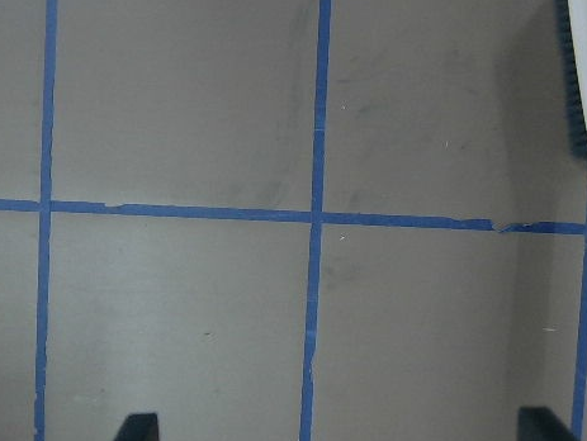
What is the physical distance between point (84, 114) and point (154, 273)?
0.510ft

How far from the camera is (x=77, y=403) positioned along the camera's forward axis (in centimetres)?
54.3

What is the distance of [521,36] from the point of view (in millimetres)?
500

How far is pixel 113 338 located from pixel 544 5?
481 millimetres

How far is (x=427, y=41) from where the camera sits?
19.85 inches

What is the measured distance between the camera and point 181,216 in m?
0.53

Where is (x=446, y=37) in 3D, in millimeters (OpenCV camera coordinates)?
(133, -159, 503)

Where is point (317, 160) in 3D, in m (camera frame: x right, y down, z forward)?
(0.021, -0.053, 0.517)

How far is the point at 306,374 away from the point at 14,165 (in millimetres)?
324

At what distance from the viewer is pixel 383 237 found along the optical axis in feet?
1.70

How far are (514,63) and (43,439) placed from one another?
542 mm

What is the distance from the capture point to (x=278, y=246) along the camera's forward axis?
52.4 cm

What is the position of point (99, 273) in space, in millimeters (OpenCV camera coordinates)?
(-176, 48, 534)

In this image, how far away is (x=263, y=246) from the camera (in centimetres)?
52.4

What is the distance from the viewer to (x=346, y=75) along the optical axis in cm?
51.0

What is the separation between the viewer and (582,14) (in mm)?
459

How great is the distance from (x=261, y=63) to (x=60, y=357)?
324 mm

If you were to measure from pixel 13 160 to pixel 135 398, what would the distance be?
0.798 feet
